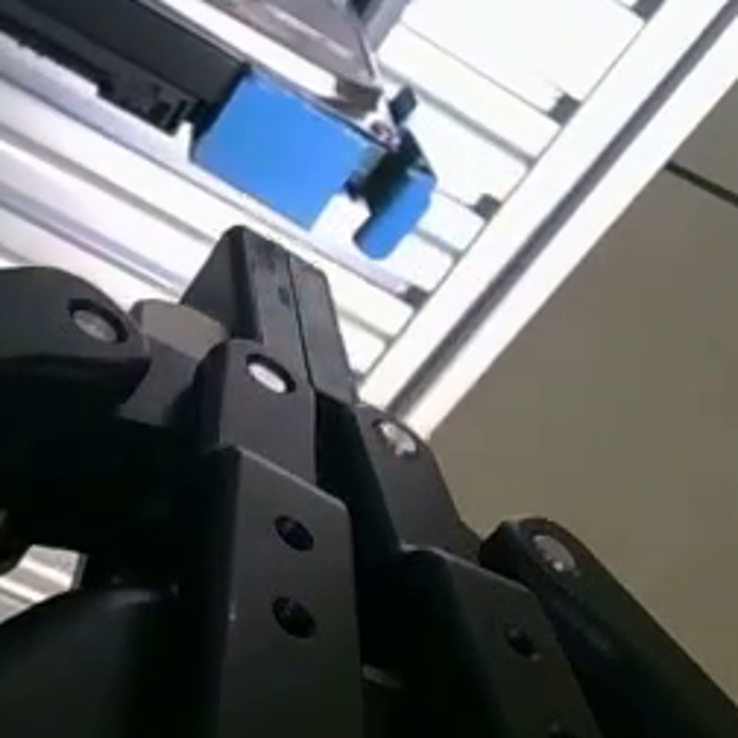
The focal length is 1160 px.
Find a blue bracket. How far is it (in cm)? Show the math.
Pixel: (273, 144)
Edges: (226, 102), (433, 193)
Size in the image = √((433 - 226)² + (193 - 102)²) = 226 px
True size ≈ 4.0 cm
Distance = focal length · true size / size in the image = 1160 · 4.0 / 226 = 20.5 cm
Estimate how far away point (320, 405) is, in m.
0.127
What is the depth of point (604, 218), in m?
0.383
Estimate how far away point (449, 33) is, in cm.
35.2
